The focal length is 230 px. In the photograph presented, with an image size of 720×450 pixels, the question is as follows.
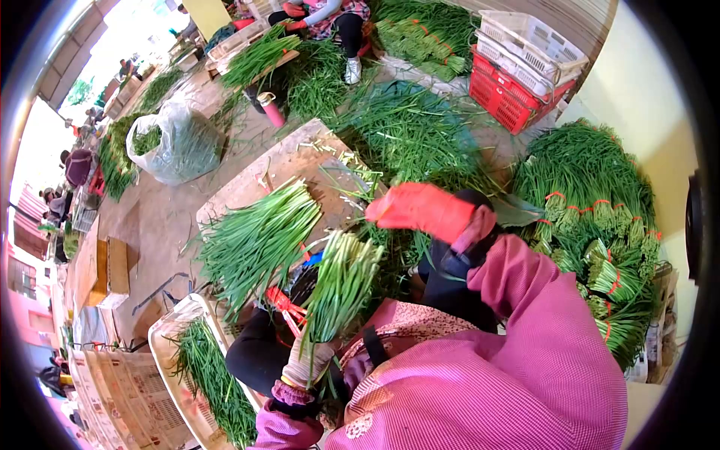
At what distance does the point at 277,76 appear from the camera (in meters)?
1.09

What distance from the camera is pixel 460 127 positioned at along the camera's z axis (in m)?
1.01

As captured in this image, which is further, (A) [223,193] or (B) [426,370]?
(A) [223,193]

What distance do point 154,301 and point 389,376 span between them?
155.7 centimetres

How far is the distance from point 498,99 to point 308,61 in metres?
1.09

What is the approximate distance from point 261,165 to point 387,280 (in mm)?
608

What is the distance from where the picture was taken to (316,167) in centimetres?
72.1

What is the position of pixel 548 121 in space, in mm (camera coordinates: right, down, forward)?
(1248, -678, 954)

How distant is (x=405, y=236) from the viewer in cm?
79.3

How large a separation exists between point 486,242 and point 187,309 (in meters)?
0.88

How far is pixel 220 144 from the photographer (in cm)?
120.6

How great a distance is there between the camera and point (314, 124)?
784mm

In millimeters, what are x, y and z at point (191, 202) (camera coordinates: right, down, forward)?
(-1051, -163, 1218)

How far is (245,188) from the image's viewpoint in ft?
2.46

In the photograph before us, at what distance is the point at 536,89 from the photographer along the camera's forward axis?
2.050ft

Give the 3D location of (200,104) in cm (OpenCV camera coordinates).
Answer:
(-143.1, -114.8, 156.7)

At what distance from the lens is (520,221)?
69.7 cm

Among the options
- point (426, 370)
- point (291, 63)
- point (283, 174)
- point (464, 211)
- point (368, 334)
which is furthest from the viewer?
point (291, 63)

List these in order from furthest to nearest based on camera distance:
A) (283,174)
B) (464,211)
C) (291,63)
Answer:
(291,63), (283,174), (464,211)

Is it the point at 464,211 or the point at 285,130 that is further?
the point at 285,130

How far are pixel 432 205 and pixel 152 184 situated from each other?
83.42 inches

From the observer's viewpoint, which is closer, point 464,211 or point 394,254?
point 464,211

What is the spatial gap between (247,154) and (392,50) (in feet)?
4.01
